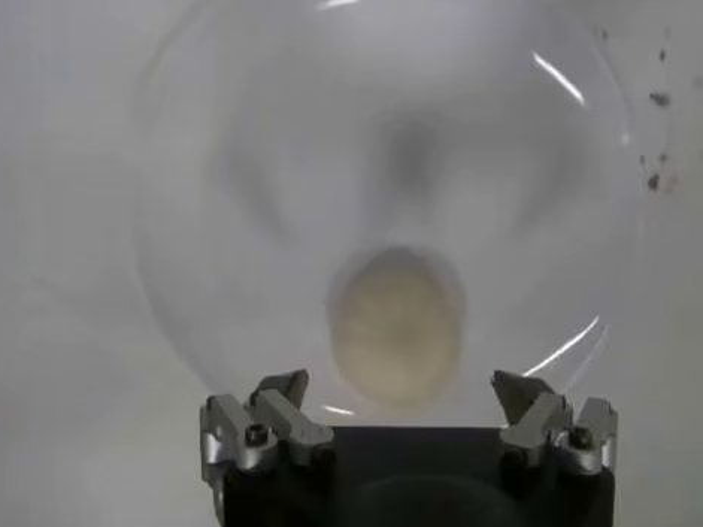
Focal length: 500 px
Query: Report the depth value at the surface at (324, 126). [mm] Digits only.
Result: 313
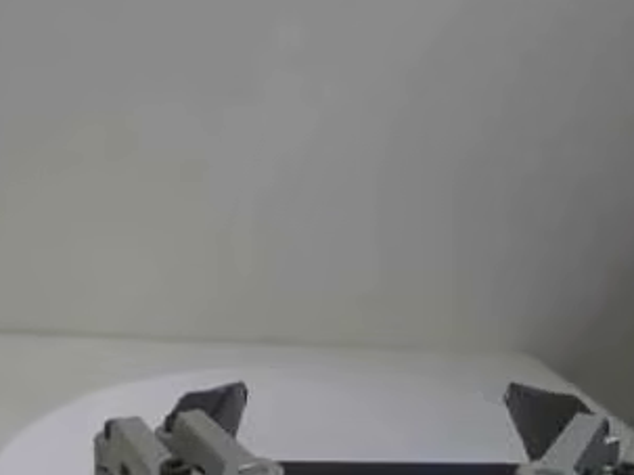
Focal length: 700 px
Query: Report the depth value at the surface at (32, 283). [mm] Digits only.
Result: 693
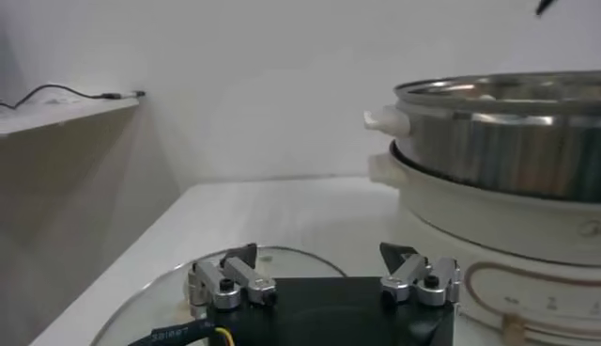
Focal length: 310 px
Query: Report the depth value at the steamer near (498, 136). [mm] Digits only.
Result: 236
